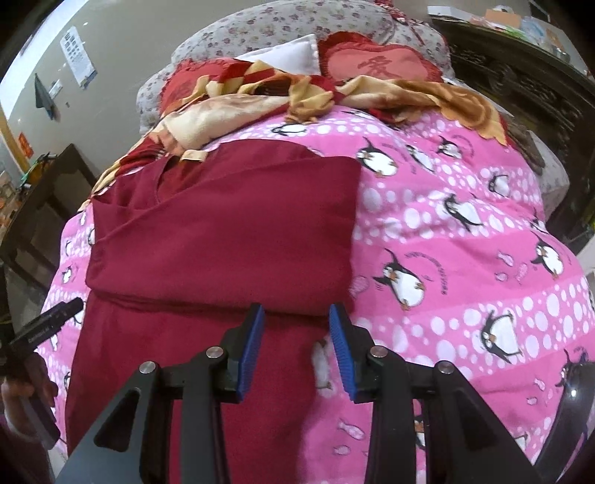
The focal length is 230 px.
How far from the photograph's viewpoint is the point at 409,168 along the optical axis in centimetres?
20.8

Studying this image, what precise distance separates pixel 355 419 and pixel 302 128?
1.005 feet

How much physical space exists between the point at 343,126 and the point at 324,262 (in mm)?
188

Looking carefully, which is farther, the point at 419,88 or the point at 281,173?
the point at 419,88

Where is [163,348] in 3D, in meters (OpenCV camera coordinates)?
(-0.126, 0.091, 0.172)

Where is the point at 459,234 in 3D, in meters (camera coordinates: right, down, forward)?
(0.155, -0.015, 0.181)

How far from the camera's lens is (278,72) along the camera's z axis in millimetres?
376

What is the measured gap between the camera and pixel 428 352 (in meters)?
0.149

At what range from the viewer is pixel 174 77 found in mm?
560

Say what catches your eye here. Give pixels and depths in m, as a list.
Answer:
- red-and-cream checked blanket (260, 100): 0.301 m
- red embroidered cushion (375, 63): 0.500 m

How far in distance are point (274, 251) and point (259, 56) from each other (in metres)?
0.726

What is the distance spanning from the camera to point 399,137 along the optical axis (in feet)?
0.862

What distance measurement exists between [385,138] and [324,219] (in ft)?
0.487

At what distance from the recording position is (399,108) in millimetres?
333

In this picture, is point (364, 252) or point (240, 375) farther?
point (364, 252)

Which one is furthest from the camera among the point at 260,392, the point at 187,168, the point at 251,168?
the point at 187,168

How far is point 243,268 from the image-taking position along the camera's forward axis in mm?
166

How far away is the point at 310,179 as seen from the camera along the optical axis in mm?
189
